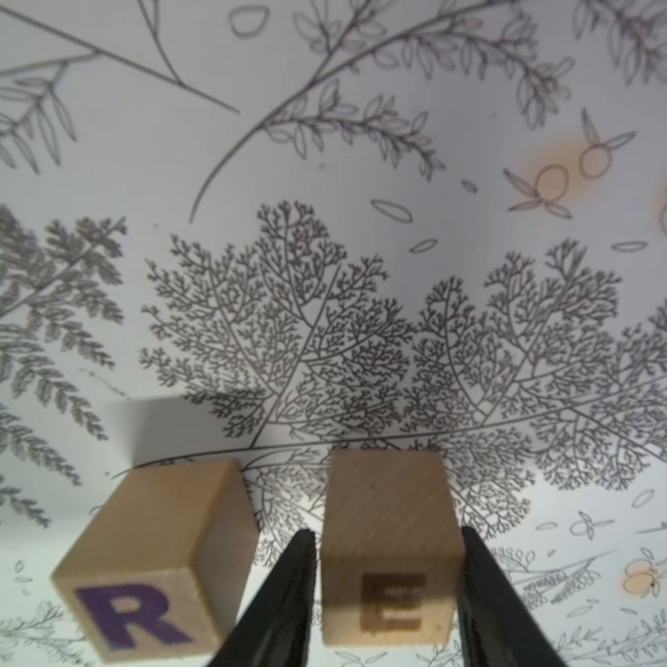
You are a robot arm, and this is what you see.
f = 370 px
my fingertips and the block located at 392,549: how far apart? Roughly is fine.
About 2 centimetres from the block located at 392,549.
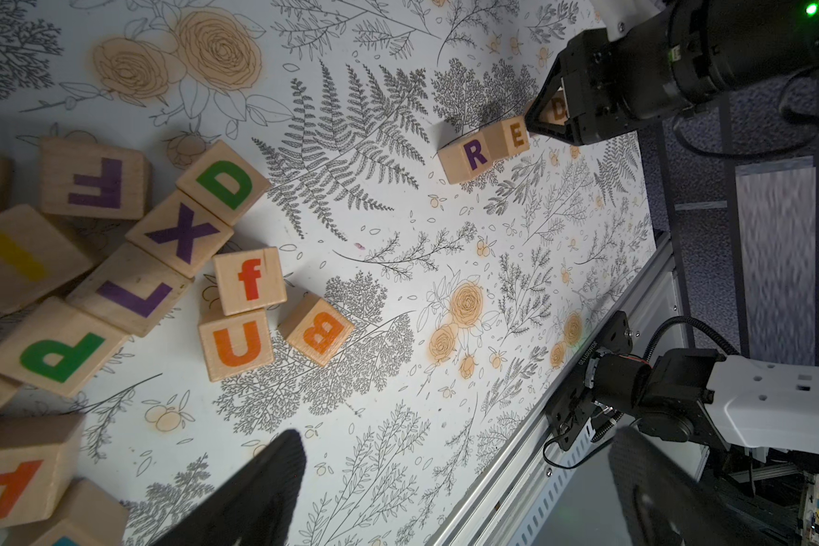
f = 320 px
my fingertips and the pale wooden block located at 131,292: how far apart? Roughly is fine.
About 15 centimetres from the pale wooden block located at 131,292.
